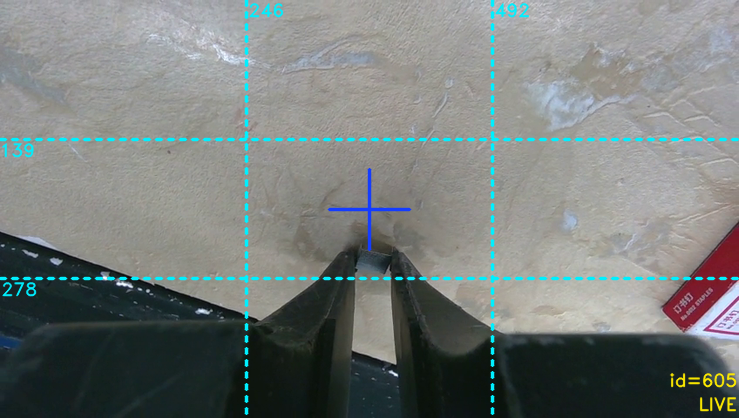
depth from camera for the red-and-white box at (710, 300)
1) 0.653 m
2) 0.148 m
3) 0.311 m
2

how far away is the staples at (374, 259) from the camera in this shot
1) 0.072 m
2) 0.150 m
2

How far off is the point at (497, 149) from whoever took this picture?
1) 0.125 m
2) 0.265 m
1

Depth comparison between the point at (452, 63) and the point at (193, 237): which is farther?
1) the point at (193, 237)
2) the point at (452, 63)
1

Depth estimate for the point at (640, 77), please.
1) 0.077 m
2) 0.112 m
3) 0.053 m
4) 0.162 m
2

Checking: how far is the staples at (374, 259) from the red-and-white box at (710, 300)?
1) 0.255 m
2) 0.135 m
2

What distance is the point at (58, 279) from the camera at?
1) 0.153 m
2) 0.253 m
1

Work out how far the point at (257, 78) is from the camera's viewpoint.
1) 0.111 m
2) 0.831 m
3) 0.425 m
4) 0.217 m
1

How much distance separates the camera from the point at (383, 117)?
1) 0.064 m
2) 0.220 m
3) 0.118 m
3

